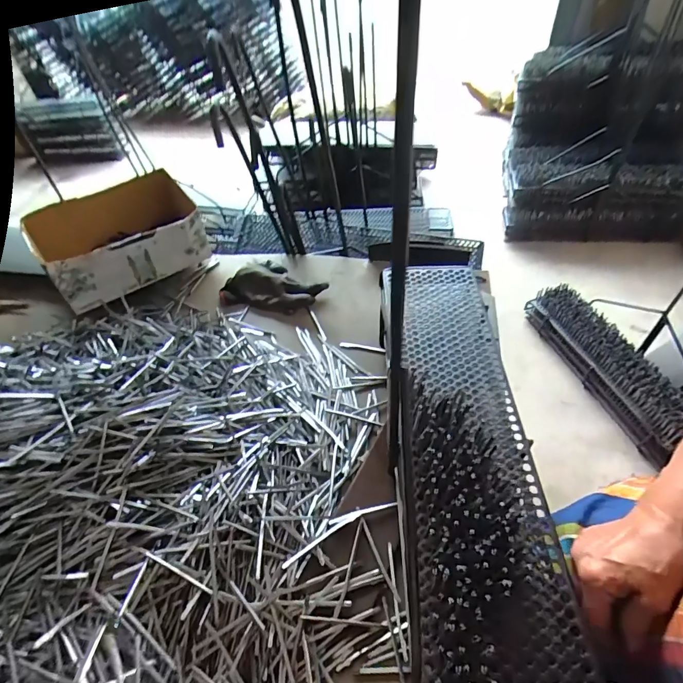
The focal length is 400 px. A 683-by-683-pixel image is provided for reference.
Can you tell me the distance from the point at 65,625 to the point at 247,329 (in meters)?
0.45

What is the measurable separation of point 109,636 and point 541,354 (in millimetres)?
1213

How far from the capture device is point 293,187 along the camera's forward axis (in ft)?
4.21

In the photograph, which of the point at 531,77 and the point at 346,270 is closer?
the point at 346,270

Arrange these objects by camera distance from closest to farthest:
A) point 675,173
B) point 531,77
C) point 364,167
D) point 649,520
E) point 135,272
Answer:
point 649,520 → point 135,272 → point 364,167 → point 675,173 → point 531,77

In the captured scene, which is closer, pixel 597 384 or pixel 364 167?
pixel 597 384

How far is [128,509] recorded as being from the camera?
47.3cm

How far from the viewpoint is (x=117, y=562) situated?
1.465ft

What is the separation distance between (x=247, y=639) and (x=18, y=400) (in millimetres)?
409

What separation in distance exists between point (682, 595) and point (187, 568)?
1.488 ft

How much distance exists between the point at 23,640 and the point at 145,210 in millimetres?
682

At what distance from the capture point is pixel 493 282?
150.2cm

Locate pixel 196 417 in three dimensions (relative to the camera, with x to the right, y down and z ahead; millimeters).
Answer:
(-196, 104, 542)

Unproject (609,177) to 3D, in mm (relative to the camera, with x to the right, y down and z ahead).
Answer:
(960, -587, 1430)

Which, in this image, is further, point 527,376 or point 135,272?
point 527,376

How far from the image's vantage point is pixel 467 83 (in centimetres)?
233.1

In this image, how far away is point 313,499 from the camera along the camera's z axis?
19.67 inches

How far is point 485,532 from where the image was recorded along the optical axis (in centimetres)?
35.3

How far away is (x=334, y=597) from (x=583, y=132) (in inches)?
80.84

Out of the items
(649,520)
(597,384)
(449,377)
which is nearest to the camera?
(649,520)

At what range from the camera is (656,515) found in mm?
344

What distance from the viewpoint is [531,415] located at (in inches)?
44.04

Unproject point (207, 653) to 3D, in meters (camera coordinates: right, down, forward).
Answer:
(-0.136, 0.316, 0.404)
